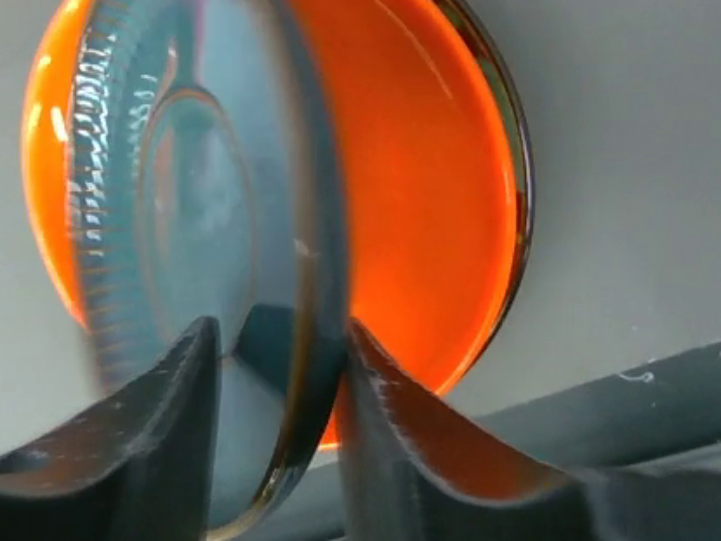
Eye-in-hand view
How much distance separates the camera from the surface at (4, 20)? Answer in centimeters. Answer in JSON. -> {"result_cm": 22.3}
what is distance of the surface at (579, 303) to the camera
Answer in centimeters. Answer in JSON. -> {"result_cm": 19.9}
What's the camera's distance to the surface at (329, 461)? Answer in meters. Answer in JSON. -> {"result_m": 0.253}
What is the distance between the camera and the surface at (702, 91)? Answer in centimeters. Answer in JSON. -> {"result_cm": 17.3}
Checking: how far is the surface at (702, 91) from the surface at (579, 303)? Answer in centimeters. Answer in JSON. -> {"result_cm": 6.4}
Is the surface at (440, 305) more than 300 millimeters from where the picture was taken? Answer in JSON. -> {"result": false}
